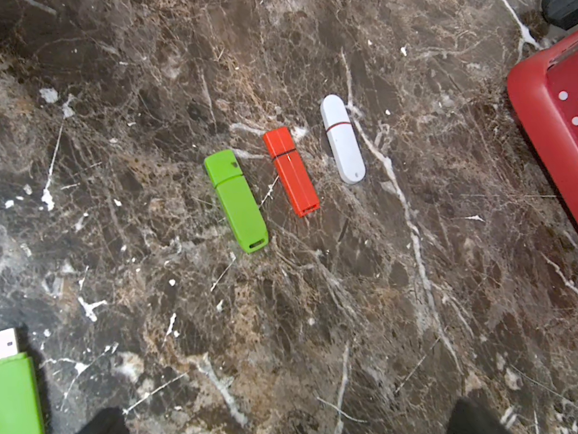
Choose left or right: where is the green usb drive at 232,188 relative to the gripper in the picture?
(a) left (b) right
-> (a) left
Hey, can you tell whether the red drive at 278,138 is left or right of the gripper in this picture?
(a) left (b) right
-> (a) left
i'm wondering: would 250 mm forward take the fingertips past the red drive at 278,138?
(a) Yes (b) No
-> (a) Yes
